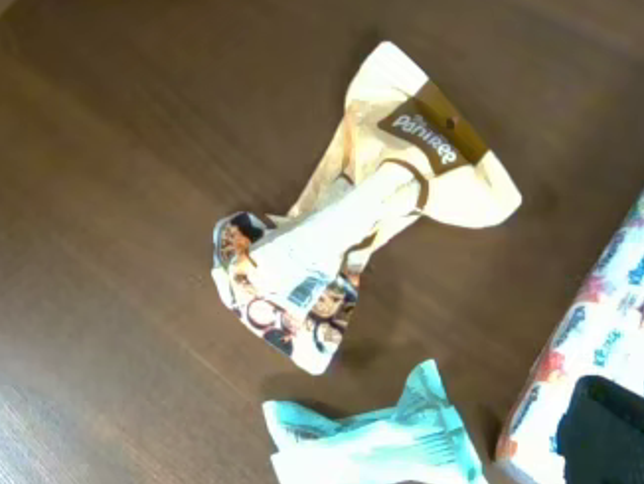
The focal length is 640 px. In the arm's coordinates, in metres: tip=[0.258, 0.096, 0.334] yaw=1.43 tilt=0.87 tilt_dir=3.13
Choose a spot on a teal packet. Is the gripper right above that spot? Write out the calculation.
Teal packet: pixel (374, 451)
Where the gripper would land: (328, 454)
Error right in the image ≈ 0.026 m
Error up in the image ≈ 0.002 m
Image right, in the arm's axes = (cos(yaw), sin(yaw)) = (cos(1.43), sin(1.43)) = (0.140, 0.990)
Image up, in the arm's axes = (-sin(yaw), cos(yaw)) = (-0.990, 0.140)
Move = error right · image right + error up · image up = 0.026 · (0.140, 0.990) + 0.002 · (-0.990, 0.140) = (0.002, 0.026) m
Goal = tip + move = (0.258, 0.096) + (0.002, 0.026) = (0.260, 0.122) m
Length of the move = √(0.002² + 0.026²) = 0.026 m
Lined up (within 0.02 m)? 0.026 ≥ 0.02, so no
